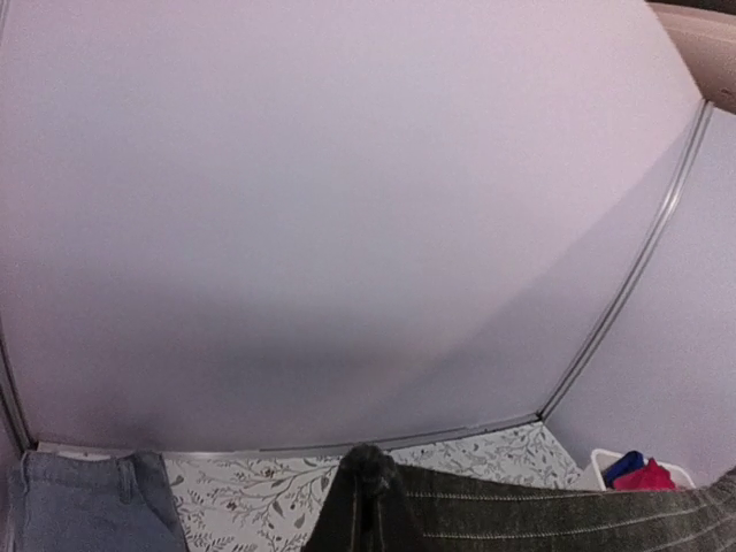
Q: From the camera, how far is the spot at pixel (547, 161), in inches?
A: 21.3 inches.
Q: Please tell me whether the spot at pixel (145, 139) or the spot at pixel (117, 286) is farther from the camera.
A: The spot at pixel (117, 286).
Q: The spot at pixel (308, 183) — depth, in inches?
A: 16.8 inches.
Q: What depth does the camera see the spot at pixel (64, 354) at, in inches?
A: 15.7 inches.
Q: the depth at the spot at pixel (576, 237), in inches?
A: 26.0 inches.
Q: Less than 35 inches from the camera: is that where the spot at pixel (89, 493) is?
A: Yes.
